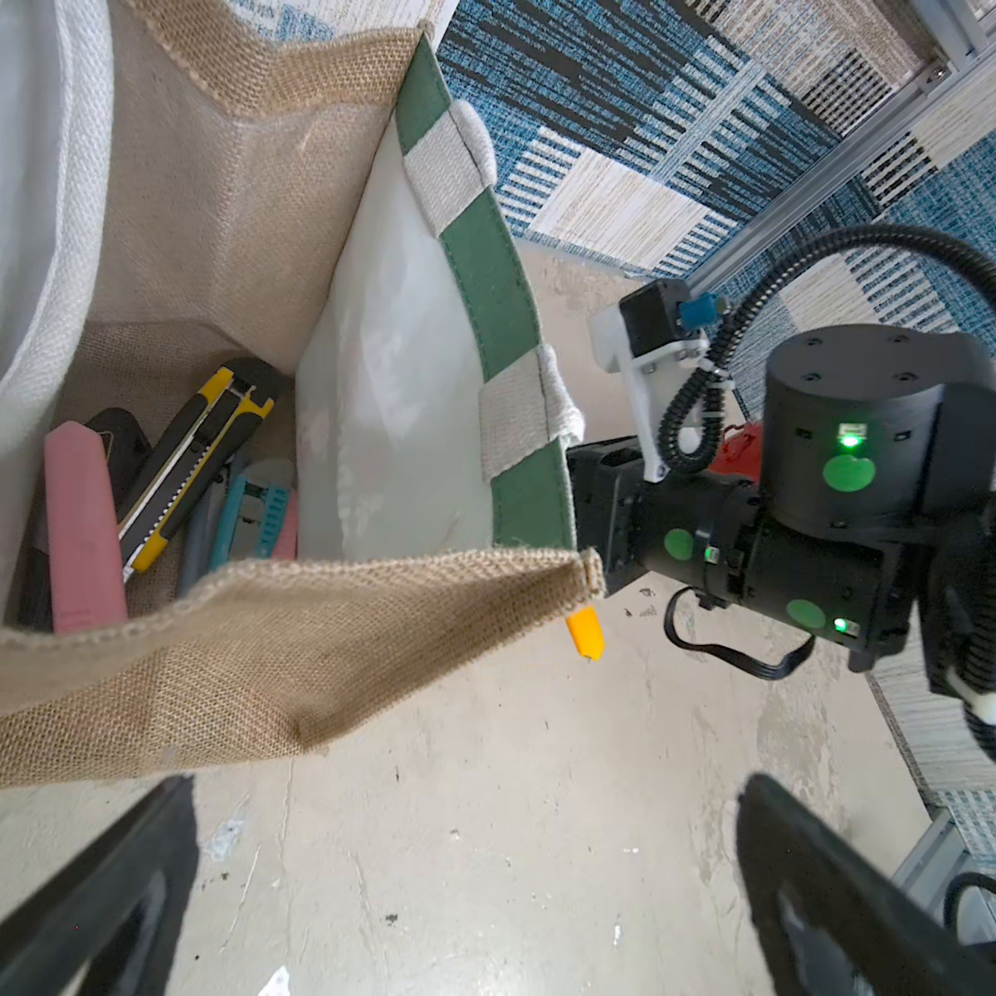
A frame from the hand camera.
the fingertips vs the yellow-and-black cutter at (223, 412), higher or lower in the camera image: lower
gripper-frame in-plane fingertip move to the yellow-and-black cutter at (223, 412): 14.9 cm left; 2.9 cm down
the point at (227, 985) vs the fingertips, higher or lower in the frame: lower
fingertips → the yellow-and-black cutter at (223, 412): 30.0 cm
